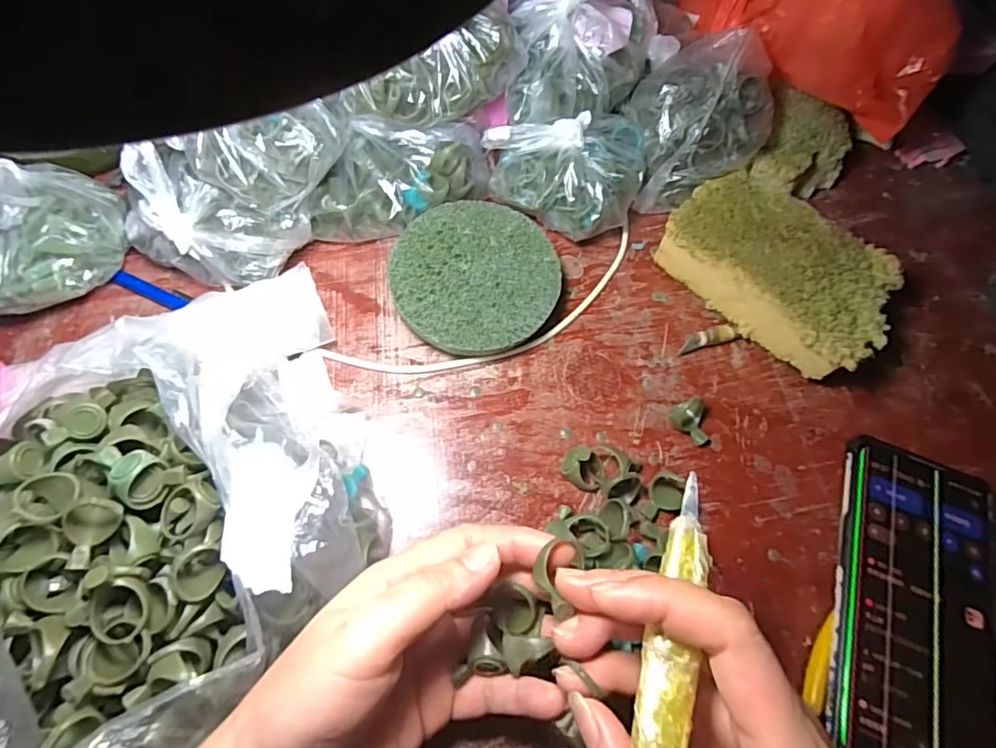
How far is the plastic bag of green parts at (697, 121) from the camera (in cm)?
39.6
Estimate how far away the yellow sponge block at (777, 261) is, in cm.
37.2
